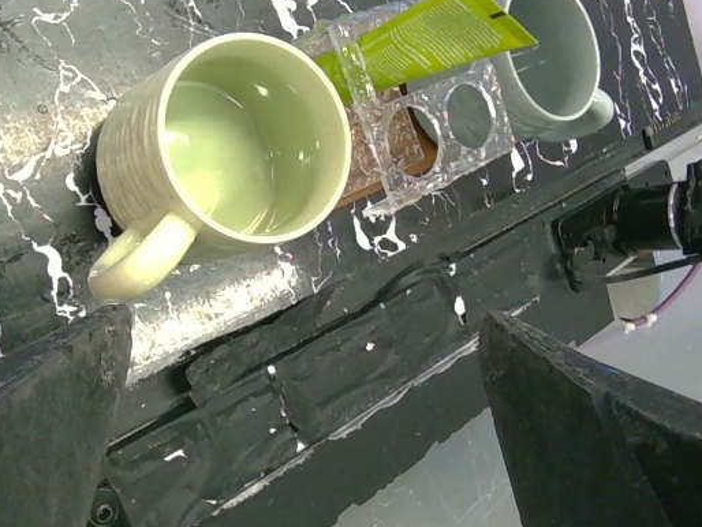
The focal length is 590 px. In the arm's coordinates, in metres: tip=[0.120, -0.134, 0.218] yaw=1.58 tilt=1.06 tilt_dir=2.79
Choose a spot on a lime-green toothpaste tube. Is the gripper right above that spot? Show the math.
Lime-green toothpaste tube: pixel (456, 29)
Spot straight below the gripper: (106, 305)
Gap right in the picture ~ 0.103 m
Gap up in the picture ~ 0.119 m
Picture right, in the arm's axes = (cos(yaw), sin(yaw)) = (cos(1.58), sin(1.58)) = (-0.009, 1.000)
Picture up, in the arm's axes = (-sin(yaw), cos(yaw)) = (-1.000, -0.009)
Move = gap right * picture right + gap up * picture up = 0.103 * (-0.009, 1.000) + 0.119 * (-1.000, -0.009) = (-0.120, 0.102) m
Goal = tip + move = (0.120, -0.134) + (-0.120, 0.102) = (0.000, -0.032) m
Length of the move = sqrt((-0.120)**2 + 0.102**2) = 0.157 m
Lined up (within 0.02 m)? 0.157 >= 0.02, so no
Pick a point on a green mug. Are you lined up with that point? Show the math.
Green mug: pixel (223, 141)
Spot straight below the gripper: (106, 305)
Gap right in the picture ~ 0.050 m
Gap up in the picture ~ 0.090 m
Picture right, in the arm's axes = (cos(yaw), sin(yaw)) = (cos(1.58), sin(1.58)) = (-0.009, 1.000)
Picture up, in the arm's axes = (-sin(yaw), cos(yaw)) = (-1.000, -0.009)
Move = gap right * picture right + gap up * picture up = 0.050 * (-0.009, 1.000) + 0.090 * (-1.000, -0.009) = (-0.090, 0.049) m
Goal = tip + move = (0.120, -0.134) + (-0.090, 0.049) = (0.030, -0.085) m
Length of the move = sqrt((-0.090)**2 + 0.049**2) = 0.102 m
Lined up (within 0.02 m)? 0.102 >= 0.02, so no
